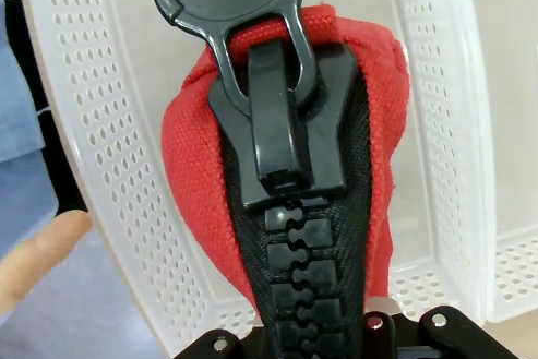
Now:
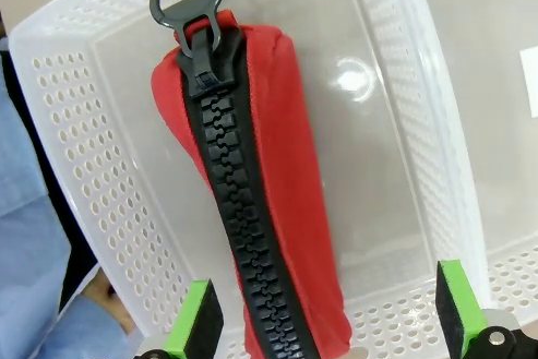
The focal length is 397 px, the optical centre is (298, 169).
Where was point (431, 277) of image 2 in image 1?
[426, 261]
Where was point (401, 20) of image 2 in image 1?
out of view
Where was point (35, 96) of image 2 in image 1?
[49, 34]
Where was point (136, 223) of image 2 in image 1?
[139, 178]
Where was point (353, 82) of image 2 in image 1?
hidden
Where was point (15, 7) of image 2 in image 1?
out of view
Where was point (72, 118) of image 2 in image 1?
[84, 62]
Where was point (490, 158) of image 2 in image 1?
[499, 147]
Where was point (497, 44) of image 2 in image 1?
[517, 36]
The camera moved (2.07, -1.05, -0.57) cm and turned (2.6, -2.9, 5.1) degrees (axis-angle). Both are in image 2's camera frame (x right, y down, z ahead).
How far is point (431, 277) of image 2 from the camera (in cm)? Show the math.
Match in image 1: (426, 261)
Lens distortion: too large to triangulate
Estimated depth ~ 29.4 cm
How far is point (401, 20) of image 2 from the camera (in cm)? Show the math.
Match in image 1: out of view, so can't triangulate
Estimated depth ~ 18.5 cm
